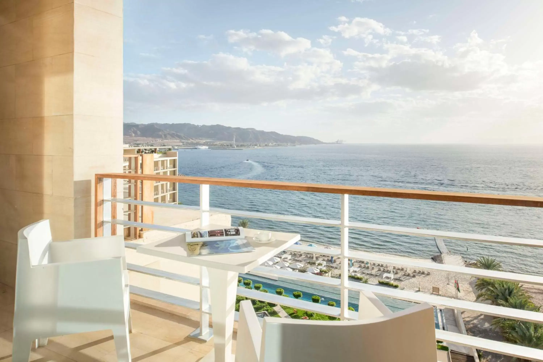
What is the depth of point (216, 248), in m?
1.348
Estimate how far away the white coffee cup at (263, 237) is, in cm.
143.6
